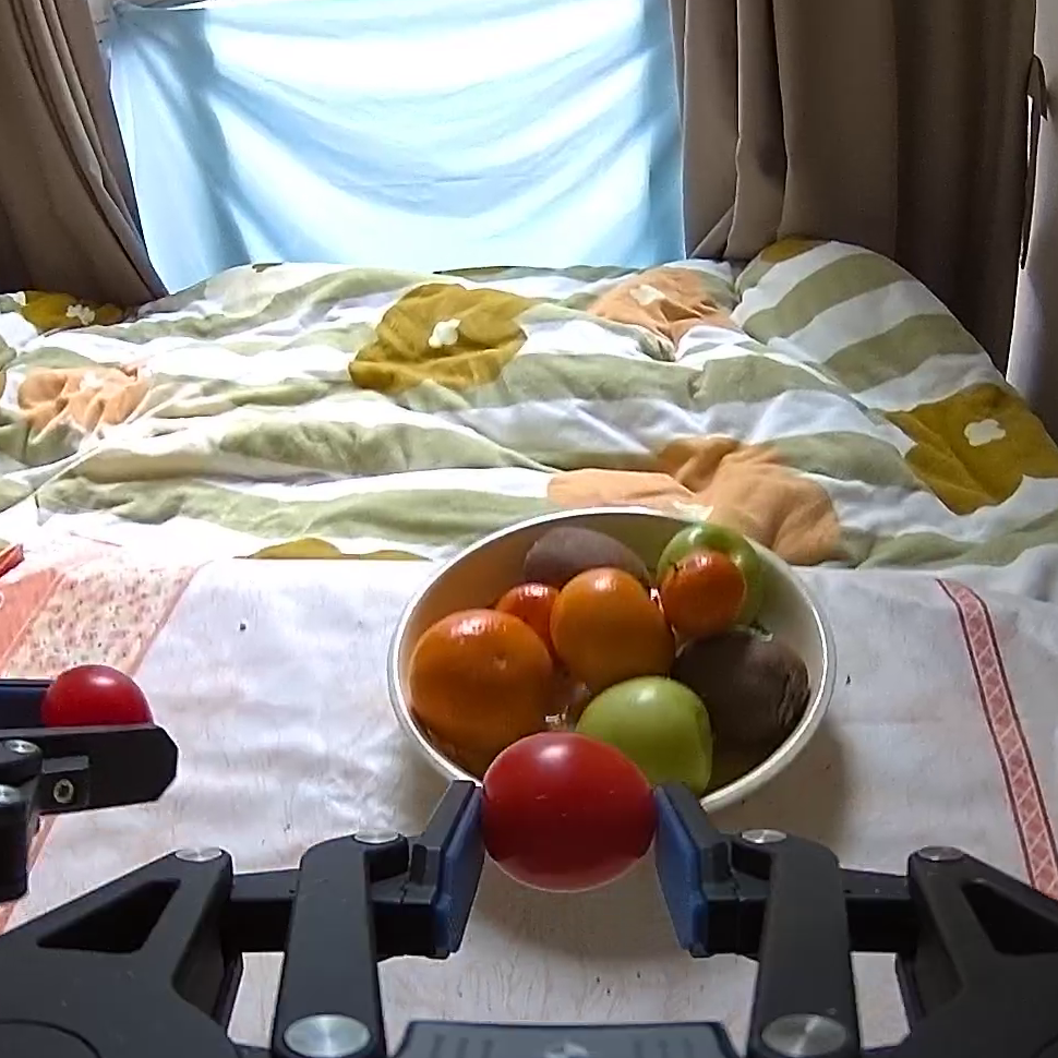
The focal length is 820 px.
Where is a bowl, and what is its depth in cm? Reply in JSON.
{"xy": [487, 570], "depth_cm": 42.4}
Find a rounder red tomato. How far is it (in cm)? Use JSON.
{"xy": [565, 802], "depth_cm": 13.2}
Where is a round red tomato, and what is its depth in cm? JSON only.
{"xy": [87, 693], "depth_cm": 17.1}
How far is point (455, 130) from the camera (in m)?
1.368
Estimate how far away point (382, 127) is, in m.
1.369
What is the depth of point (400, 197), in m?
1.455
